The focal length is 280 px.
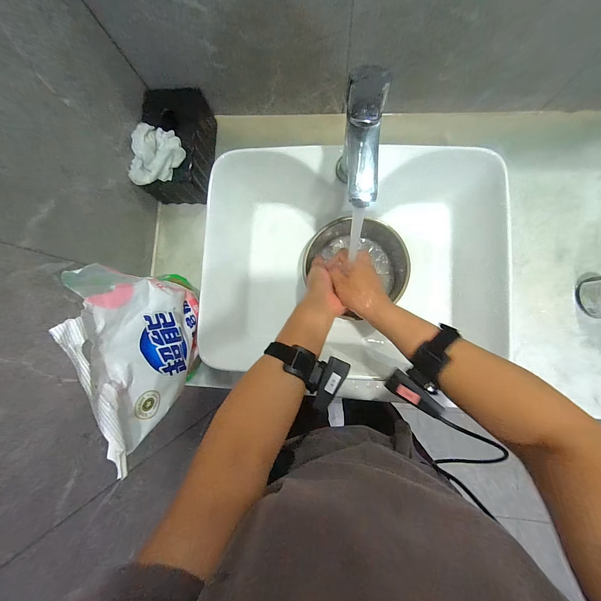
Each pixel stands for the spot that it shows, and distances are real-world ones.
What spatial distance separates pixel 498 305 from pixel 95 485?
73.2cm

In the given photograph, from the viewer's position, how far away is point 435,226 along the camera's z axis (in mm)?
530

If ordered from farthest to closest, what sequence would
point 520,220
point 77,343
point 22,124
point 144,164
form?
point 520,220, point 144,164, point 22,124, point 77,343

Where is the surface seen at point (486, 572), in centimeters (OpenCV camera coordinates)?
(11.6, 17.0, 17.4)

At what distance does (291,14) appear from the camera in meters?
0.43

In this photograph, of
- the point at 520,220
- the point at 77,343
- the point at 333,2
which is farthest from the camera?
the point at 520,220

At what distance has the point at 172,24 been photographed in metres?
0.44

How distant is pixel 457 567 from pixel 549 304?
1.760 ft

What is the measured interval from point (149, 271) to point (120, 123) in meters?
0.27

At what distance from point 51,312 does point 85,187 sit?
198mm

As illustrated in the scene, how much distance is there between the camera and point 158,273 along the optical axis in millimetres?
605

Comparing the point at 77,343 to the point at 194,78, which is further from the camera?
the point at 194,78

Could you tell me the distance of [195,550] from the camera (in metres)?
0.21

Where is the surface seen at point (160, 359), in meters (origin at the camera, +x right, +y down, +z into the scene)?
(-0.194, 0.081, 0.388)

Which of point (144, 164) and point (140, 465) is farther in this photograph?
point (140, 465)

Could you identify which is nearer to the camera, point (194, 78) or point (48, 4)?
point (48, 4)

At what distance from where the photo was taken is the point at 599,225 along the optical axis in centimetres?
53.6

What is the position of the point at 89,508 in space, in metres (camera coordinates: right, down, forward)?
(-0.357, 0.352, 0.473)

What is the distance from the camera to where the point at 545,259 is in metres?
0.54

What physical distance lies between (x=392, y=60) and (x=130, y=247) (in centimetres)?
57.7

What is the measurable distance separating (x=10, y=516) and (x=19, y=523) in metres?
0.02

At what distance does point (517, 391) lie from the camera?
0.27m

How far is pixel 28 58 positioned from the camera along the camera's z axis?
34.4 cm
